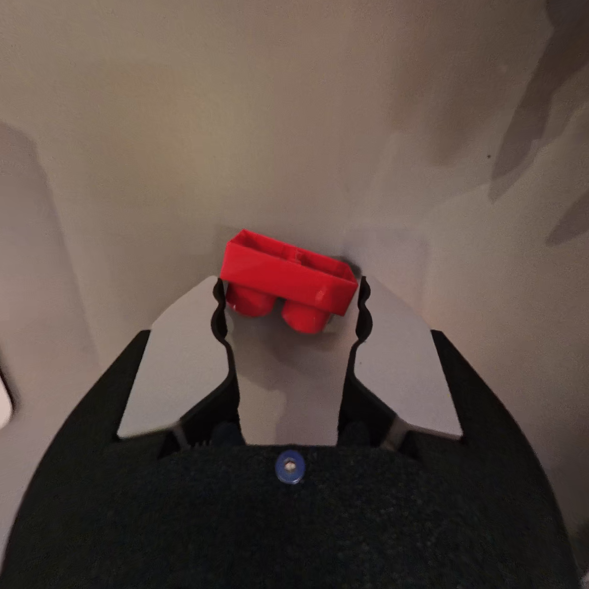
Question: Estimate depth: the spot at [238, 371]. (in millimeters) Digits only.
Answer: 169

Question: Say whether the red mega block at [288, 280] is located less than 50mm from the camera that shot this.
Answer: No

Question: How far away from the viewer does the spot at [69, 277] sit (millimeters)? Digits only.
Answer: 147

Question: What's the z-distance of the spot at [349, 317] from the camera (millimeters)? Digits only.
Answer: 157

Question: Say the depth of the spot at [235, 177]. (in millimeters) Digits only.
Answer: 131

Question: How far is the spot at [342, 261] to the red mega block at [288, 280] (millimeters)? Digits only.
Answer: 45

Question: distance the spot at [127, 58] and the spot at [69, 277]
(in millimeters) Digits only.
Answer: 118

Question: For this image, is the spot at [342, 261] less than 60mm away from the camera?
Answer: No

